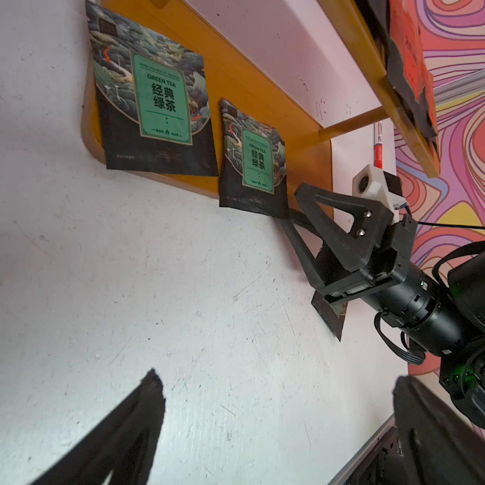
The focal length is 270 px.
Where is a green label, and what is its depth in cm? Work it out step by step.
Pixel: (159, 82)
Edge pixels: (136, 101), (186, 96)
Size in pixels = sqrt((186 - 136)**2 + (101 - 96)**2) = 50 px
Actual size ~ 3.5 cm
Distance = focal length * actual size / size in pixels = 270 * 3.5 / 50 = 18.9 cm
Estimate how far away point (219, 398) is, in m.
0.211
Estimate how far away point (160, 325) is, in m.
0.181
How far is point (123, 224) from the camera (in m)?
0.169
